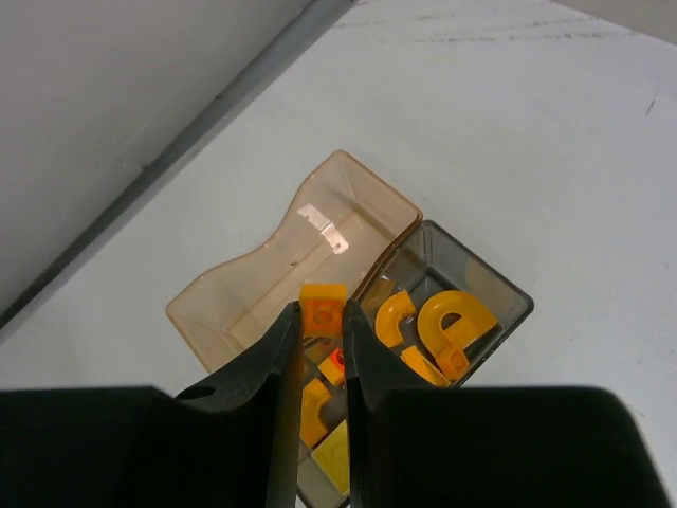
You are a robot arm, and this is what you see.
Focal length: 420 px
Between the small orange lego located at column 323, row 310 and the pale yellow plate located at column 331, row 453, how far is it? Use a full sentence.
As the crow flies, the pale yellow plate located at column 331, row 453 to the small orange lego located at column 323, row 310 is 16.2 centimetres.

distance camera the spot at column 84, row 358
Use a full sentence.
Along the camera's viewing axis, the spot at column 84, row 358 is 34.1 centimetres out.

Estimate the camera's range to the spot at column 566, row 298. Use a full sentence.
The spot at column 566, row 298 sits 28.2 centimetres from the camera.

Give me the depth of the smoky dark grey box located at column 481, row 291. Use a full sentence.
The scene depth at the smoky dark grey box located at column 481, row 291 is 26.4 centimetres.

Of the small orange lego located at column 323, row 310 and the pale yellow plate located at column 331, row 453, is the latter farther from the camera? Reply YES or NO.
YES

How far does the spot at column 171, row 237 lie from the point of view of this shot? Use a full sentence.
From the look of it, the spot at column 171, row 237 is 36.9 centimetres from the camera.

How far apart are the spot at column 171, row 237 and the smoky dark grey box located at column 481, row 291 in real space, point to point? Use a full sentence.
The distance separating the spot at column 171, row 237 and the smoky dark grey box located at column 481, row 291 is roughly 26.4 centimetres.

